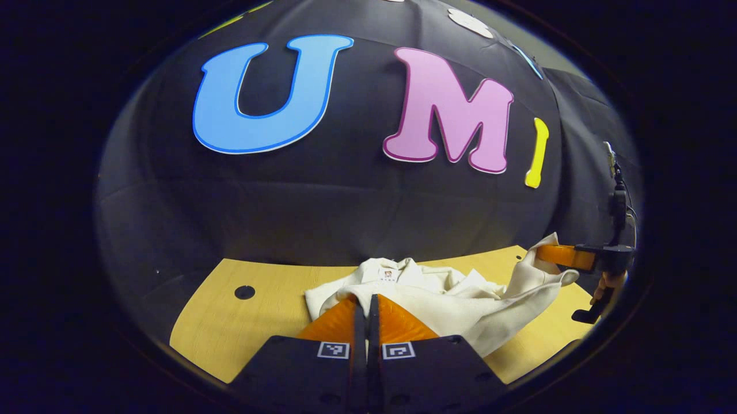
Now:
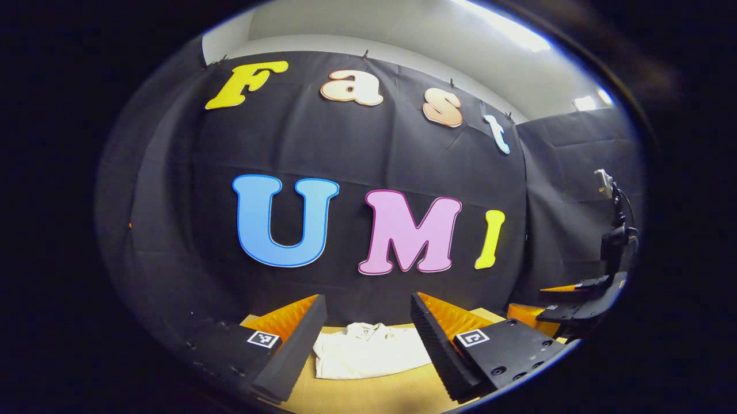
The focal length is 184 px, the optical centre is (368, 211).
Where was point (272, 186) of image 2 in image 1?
[254, 50]
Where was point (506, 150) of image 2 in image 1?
[540, 76]
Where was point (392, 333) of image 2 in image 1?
[427, 269]
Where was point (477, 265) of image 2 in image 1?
[526, 180]
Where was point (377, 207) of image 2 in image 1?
[412, 64]
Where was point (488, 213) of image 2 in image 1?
[536, 120]
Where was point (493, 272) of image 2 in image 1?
[535, 197]
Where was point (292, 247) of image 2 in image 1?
[271, 115]
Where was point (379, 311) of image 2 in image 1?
[410, 234]
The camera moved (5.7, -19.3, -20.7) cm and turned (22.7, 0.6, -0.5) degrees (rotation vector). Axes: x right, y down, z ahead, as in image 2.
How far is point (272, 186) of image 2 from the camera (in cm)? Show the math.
Same point in image 1: (254, 50)
Lens distortion: too large to triangulate
Depth ≈ 48.5 cm
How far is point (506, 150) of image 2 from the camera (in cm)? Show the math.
Same point in image 1: (540, 76)
Lens distortion: too large to triangulate
Depth ≈ 73.7 cm
